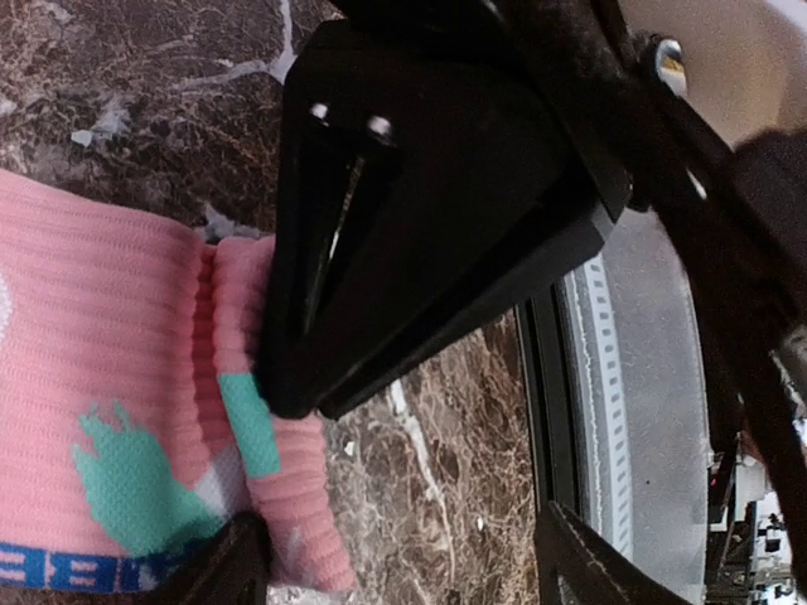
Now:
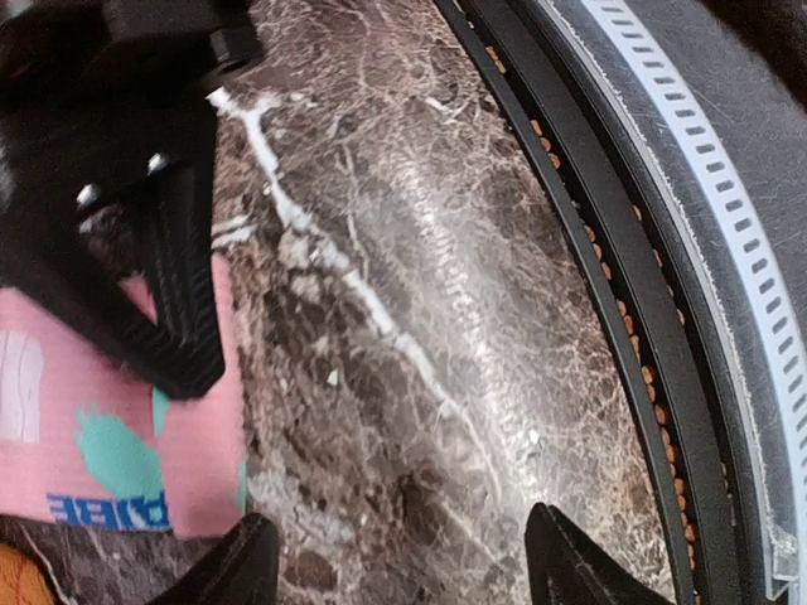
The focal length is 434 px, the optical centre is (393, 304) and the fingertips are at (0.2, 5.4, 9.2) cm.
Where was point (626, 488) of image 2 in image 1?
[524, 571]
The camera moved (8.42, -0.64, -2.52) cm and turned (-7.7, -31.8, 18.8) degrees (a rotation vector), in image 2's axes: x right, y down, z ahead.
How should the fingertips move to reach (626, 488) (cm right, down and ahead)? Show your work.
Match in image 1: (524, 571)
Lens distortion: large, but it has little effect on this depth
With the camera's turn undone = (524, 571) rotated by (7.7, 31.8, -18.8) degrees = (976, 479)
Disparity in x = 976 - 626 = 350 px
Pixels from centre = 976 - 393 = 583 px
Depth = (focal length * move right - pixels from centre * move ahead) / disparity = (434 * 8.42 - 583 * (-2.52)) / 350 = (3654.28 - (-1469.16)) / 350 = 5123.44 / 350 = 14.6 cm
Right of the camera ~ 9.4 cm
Down from the camera ~ 7.4 cm
From the fingertips = (right, down, depth) - fingertips = (9.4, 7.4, 14.6) - (0.2, 5.4, 9.2) = (9.2, 2.0, 5.4) cm
Between the fingers? no
